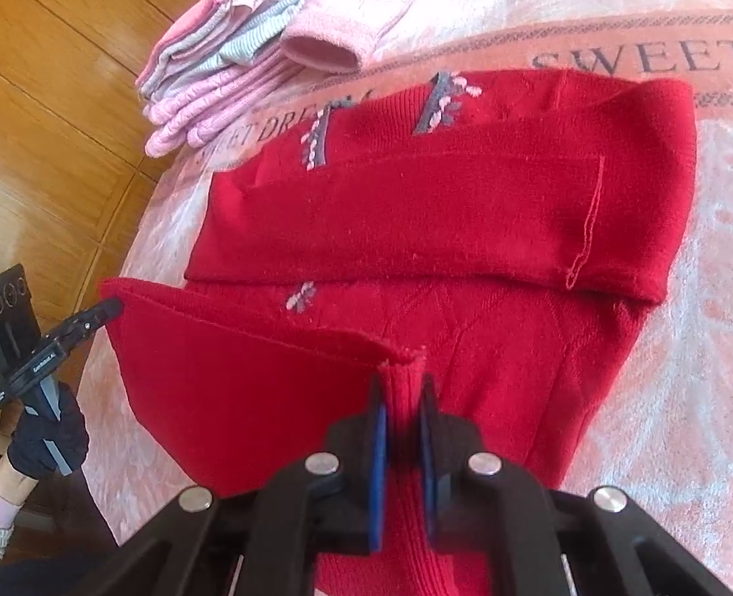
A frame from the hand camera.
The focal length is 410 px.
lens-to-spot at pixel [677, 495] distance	0.120 meters
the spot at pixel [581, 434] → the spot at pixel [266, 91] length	0.620 meters
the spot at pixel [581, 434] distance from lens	0.159 meters
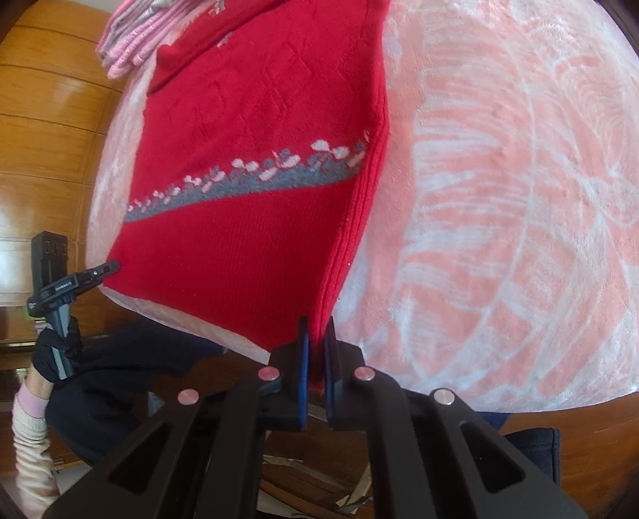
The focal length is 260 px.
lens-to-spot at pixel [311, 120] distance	0.167 meters
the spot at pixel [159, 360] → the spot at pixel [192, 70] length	0.511 meters
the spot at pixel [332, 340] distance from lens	0.098 meters
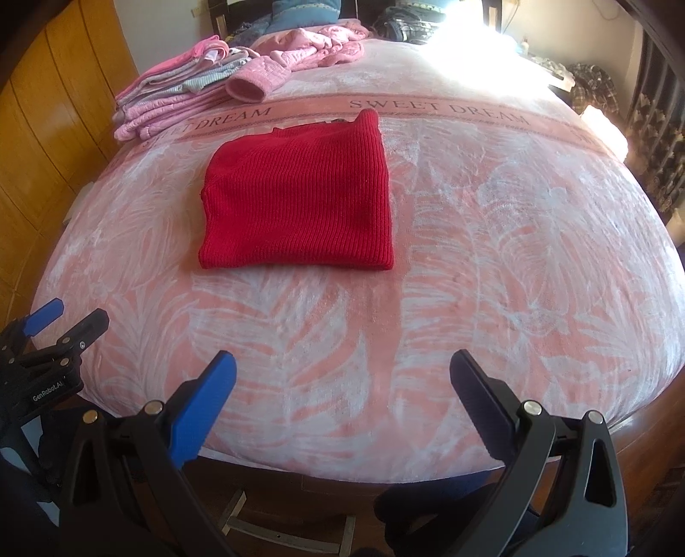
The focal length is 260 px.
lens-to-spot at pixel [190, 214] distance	0.326 meters
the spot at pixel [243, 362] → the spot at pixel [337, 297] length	0.107 meters
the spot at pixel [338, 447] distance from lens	0.180 meters
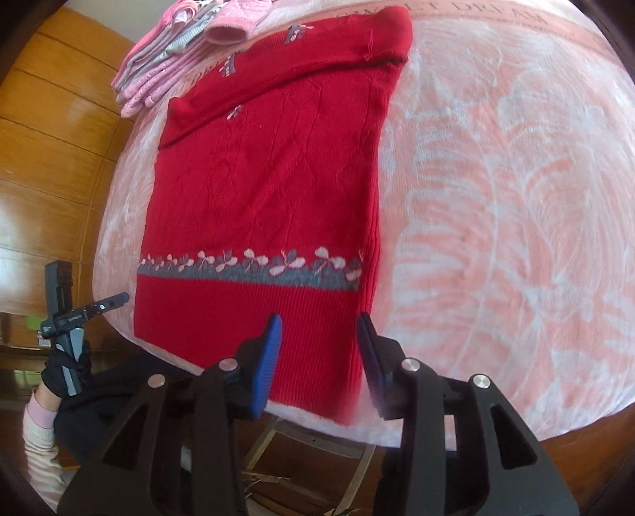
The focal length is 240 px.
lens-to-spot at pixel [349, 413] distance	0.161 meters
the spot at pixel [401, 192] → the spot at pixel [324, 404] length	0.185 meters
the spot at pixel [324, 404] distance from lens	0.174 meters
